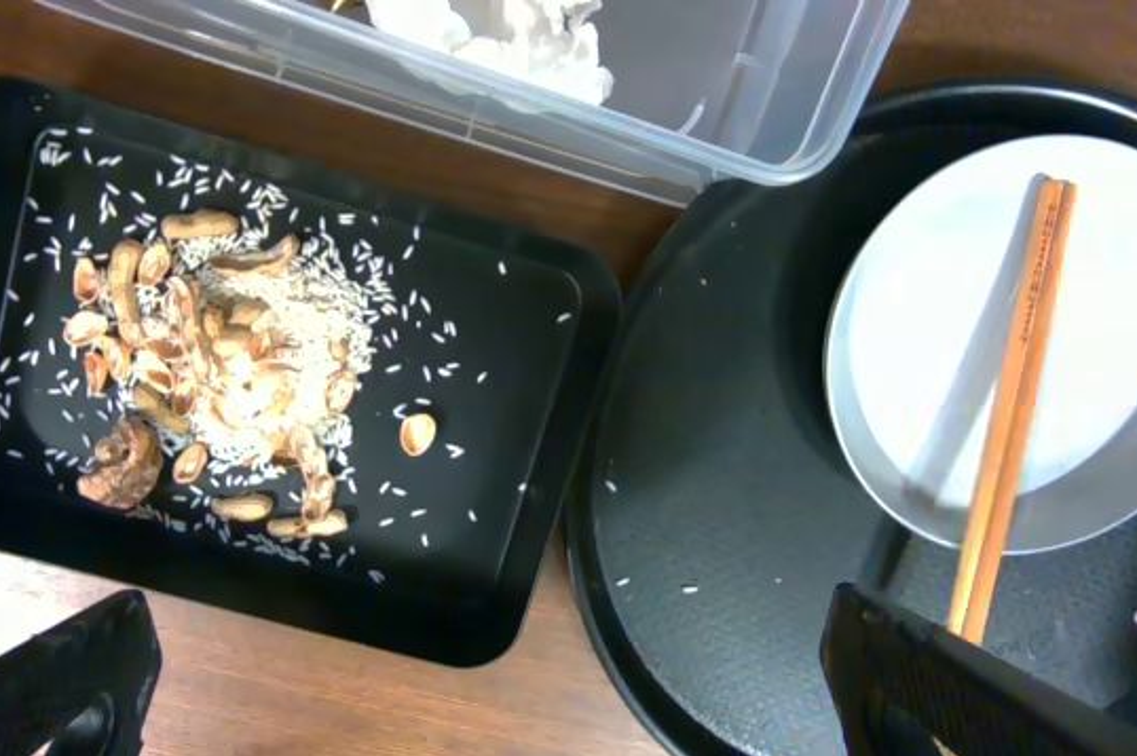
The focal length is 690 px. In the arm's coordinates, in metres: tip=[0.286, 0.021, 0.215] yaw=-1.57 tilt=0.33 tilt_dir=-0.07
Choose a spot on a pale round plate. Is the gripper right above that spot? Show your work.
Pale round plate: pixel (924, 307)
Where the gripper would land: (481, 394)
Error right in the image ≈ 0.206 m
Error up in the image ≈ 0.043 m
Image right, in the arm's axes = (cos(yaw), sin(yaw)) = (cos(-1.57), sin(-1.57)) = (0.001, -1.000)
Image up, in the arm's axes = (-sin(yaw), cos(yaw)) = (1.000, 0.001)
Move = error right * image right + error up * image up = 0.206 * (0.001, -1.000) + 0.043 * (1.000, 0.001) = (0.043, -0.206) m
New position = tip + move = (0.286, 0.021) + (0.043, -0.206) = (0.329, -0.185) m
Distance to move = sqrt(0.043^2 + (-0.206)^2) = 0.210 m
Lined up (within 0.02 m)? 0.210 >= 0.02, so no
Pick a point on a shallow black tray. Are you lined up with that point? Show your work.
Shallow black tray: pixel (436, 609)
Where the gripper would land: (481, 394)
Error right in the image ≈ -0.021 m
Error up in the image ≈ -0.105 m
Image right, in the arm's axes = (cos(yaw), sin(yaw)) = (cos(-1.57), sin(-1.57)) = (0.001, -1.000)
Image up, in the arm's axes = (-sin(yaw), cos(yaw)) = (1.000, 0.001)
Move = error right * image right + error up * image up = -0.021 * (0.001, -1.000) + (-0.105) * (1.000, 0.001) = (-0.105, 0.021) m
New position = tip + move = (0.286, 0.021) + (-0.105, 0.021) = (0.181, 0.042) m
Distance to move = sqrt((-0.105)^2 + 0.021^2) = 0.107 m
Lined up (within 0.02 m)? 0.107 >= 0.02, so no
